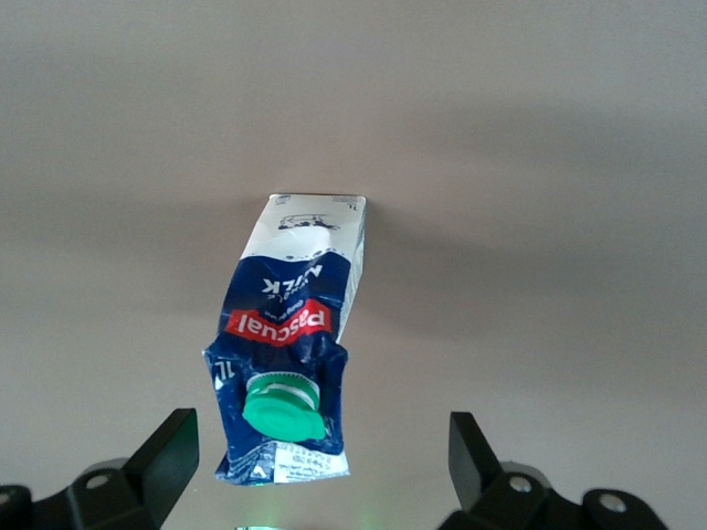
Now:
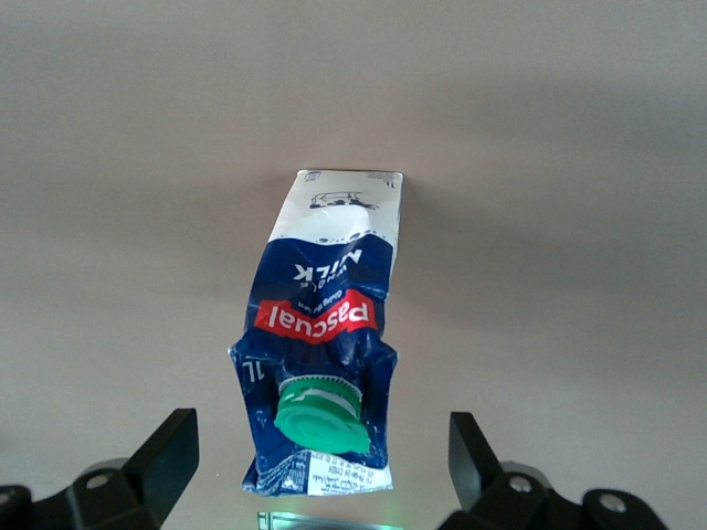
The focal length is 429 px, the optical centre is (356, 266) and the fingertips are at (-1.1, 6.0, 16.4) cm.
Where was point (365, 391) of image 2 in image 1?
[321, 385]
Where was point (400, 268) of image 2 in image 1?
[365, 283]
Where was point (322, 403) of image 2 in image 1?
[284, 395]
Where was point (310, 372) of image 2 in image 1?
[274, 370]
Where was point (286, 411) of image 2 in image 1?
[253, 403]
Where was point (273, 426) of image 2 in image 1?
[242, 419]
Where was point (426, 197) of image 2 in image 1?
[390, 218]
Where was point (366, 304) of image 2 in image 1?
[323, 311]
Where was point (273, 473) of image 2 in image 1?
[242, 462]
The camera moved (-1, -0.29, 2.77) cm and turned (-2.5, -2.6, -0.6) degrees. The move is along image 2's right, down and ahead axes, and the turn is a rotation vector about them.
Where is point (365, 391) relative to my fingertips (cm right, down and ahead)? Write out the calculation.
Same point in image 1: (321, 385)
Lens distortion: small
With the camera's turn undone = (321, 385) rotated by (2.5, 2.6, 0.6) degrees = (340, 365)
Parallax in y = 365 - 391 = -26 px
Pixels from centre = 365 - 266 = 99 px
Depth = (focal length * move down - pixels from centre * move ahead) / parallax = (429 * (-0.29) - 99 * 2.77) / (-26) = (-124.41 - 274.23) / (-26) = -398.64 / (-26) = 15.3 cm
Right of the camera = (x - centre x) * depth / focal length = (365 - 356) * 15.3 / 429 = 0.3 cm
Down from the camera = (y - centre y) * depth / focal length = (391 - 266) * 15.3 / 429 = 4.5 cm
From the fingertips = (right, down, depth) - fingertips = (0.3, 4.5, 15.3) - (-1.1, 6.0, 16.4) = (1.4, -1.5, -1.1) cm
Between the fingers? maybe
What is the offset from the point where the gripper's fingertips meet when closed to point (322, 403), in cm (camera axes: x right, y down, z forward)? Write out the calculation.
Same point in image 1: (284, 395)
Lens distortion: small
With the camera's turn undone = (284, 395) rotated by (2.5, 2.6, 0.6) degrees = (303, 373)
Parallax in y = 373 - 403 = -30 px
Pixels from centre = 373 - 266 = 107 px
Depth = (focal length * move down - pixels from centre * move ahead) / parallax = (429 * (-0.29) - 107 * 2.77) / (-30) = (-124.41 - 296.39) / (-30) = -420.8 / (-30) = 14.0 cm
Right of the camera = (x - centre x) * depth / focal length = (322 - 356) * 14.0 / 429 = -1.1 cm
Down from the camera = (y - centre y) * depth / focal length = (403 - 266) * 14.0 / 429 = 4.5 cm
From the fingertips = (right, down, depth) - fingertips = (-1.1, 4.5, 14.0) - (-1.1, 6.0, 16.4) = (0.0, -1.5, -2.4) cm
Between the fingers? maybe
